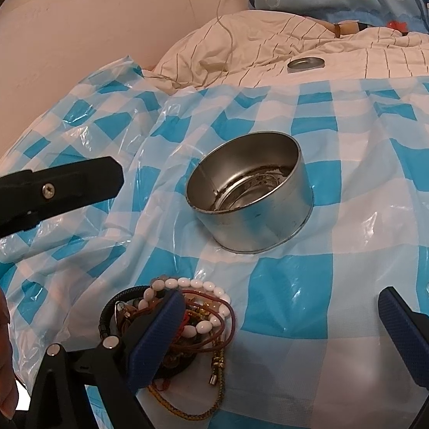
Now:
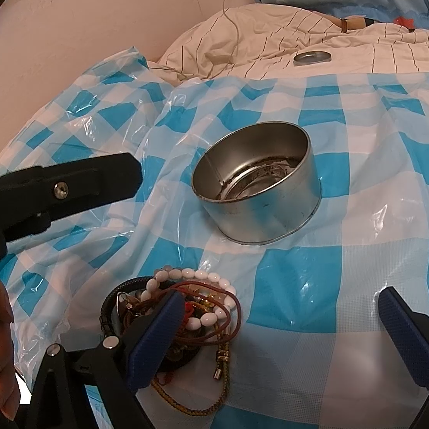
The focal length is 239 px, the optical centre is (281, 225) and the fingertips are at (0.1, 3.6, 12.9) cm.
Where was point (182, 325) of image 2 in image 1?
[178, 333]
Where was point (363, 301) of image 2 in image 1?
[354, 307]
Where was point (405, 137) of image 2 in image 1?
[395, 143]
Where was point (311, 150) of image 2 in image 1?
[301, 159]
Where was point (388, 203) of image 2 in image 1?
[378, 210]
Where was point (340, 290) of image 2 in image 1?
[331, 297]
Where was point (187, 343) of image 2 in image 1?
[183, 350]
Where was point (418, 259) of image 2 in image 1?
[407, 266]
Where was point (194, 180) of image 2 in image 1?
[188, 191]
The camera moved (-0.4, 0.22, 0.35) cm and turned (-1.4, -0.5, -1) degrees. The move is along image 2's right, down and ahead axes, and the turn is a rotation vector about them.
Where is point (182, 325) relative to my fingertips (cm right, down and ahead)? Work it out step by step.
Same point in image 1: (178, 333)
Lens distortion: too large to triangulate
Depth ≈ 11.8 cm
Right of the camera ≈ -5.6 cm
Down from the camera ≈ 5.6 cm
From the fingertips = (right, down, depth) - fingertips = (-5.6, 5.6, 11.8) - (0.1, 3.6, 12.9) = (-5.7, 2.0, -1.1) cm
Between the fingers? no
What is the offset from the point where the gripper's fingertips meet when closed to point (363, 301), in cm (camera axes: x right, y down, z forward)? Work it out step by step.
Same point in image 1: (354, 307)
Lens distortion: too large to triangulate
Depth ≈ 11.7 cm
Right of the camera ≈ 4.3 cm
Down from the camera ≈ 4.0 cm
From the fingertips = (right, down, depth) - fingertips = (4.3, 4.0, 11.7) - (0.1, 3.6, 12.9) = (4.2, 0.4, -1.2) cm
Between the fingers? maybe
